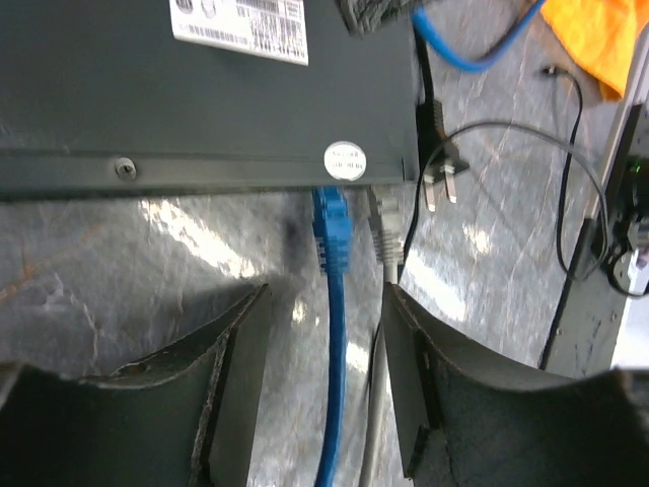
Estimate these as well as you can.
If a laser pointer held at the blue plug at (330,221) put its dot on the three-pin plug at (439,159), in which direction across the image was it shining, left or right?
right
If the three-pin plug at (439,159) were pushed straight away from the blue plug at (330,221), which way would it move from the camera's view, left or right?
right
